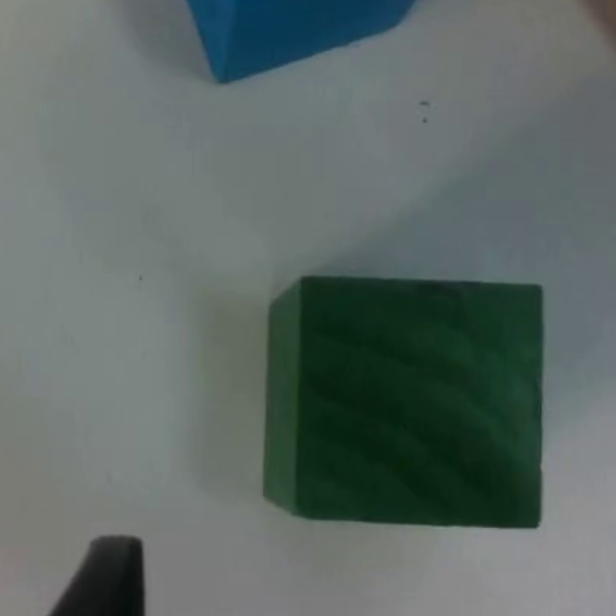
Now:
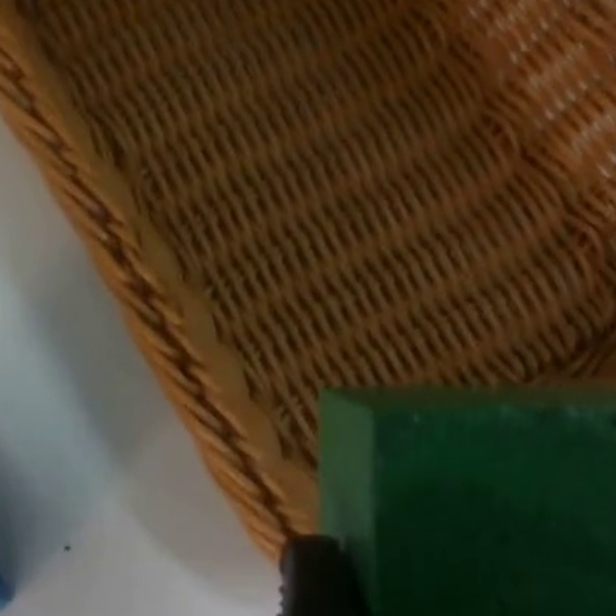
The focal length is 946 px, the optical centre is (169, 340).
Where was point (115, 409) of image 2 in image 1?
out of view
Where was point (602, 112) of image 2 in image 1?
out of view
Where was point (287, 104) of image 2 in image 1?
out of view
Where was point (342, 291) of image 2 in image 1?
out of view
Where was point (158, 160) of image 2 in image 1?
out of view
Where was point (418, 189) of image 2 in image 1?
out of view
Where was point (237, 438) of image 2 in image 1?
out of view
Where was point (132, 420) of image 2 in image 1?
out of view
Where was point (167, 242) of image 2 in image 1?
out of view
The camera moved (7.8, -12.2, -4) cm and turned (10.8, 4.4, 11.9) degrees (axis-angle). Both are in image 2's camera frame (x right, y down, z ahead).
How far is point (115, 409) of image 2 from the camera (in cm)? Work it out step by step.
Same point in image 1: out of view, so can't triangulate
Depth ~ 32.2 cm
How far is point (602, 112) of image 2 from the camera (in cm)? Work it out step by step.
Same point in image 1: out of view, so can't triangulate
Depth ~ 32.1 cm
